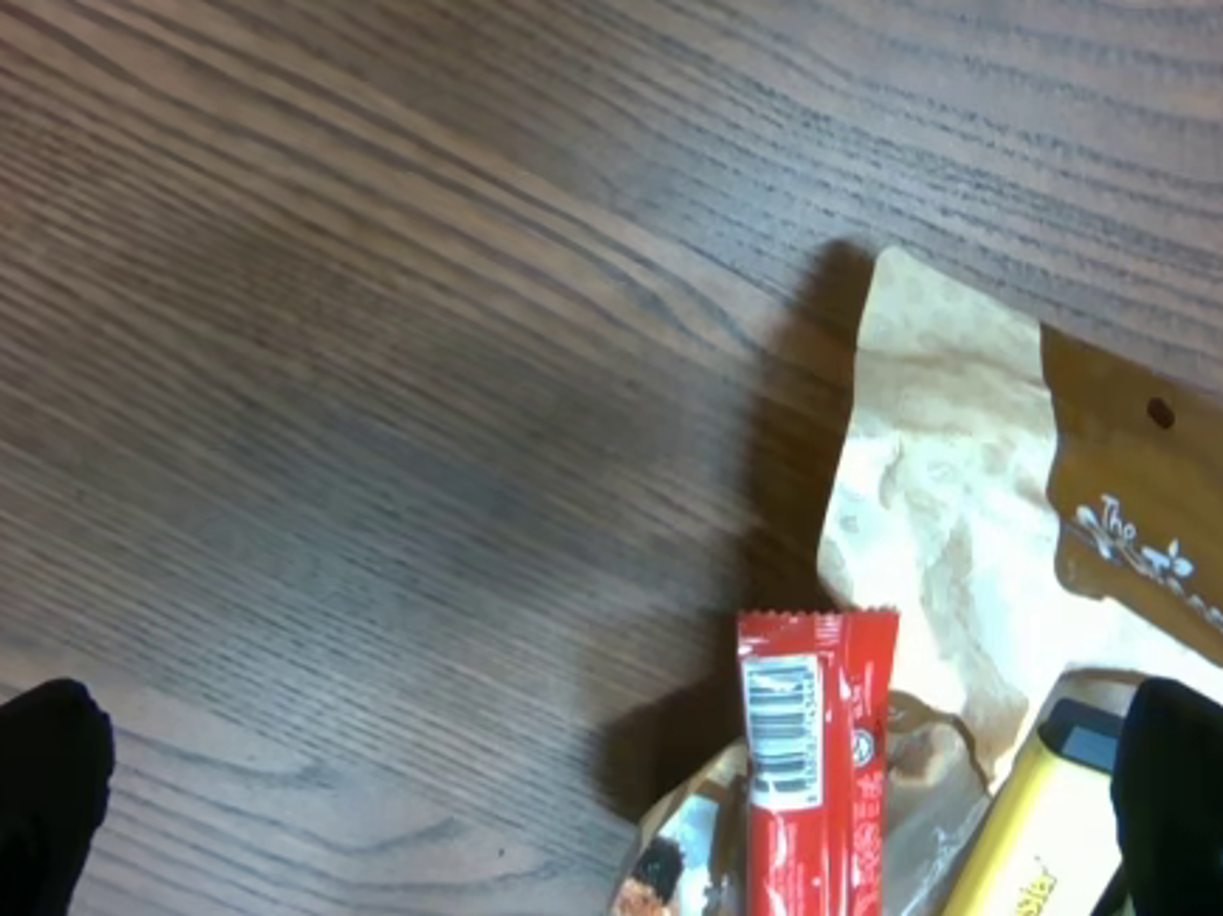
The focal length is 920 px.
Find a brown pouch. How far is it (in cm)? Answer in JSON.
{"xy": [1086, 531], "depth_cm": 18.5}
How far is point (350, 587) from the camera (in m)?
0.23
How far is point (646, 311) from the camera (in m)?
0.22
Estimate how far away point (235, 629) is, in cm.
23.2
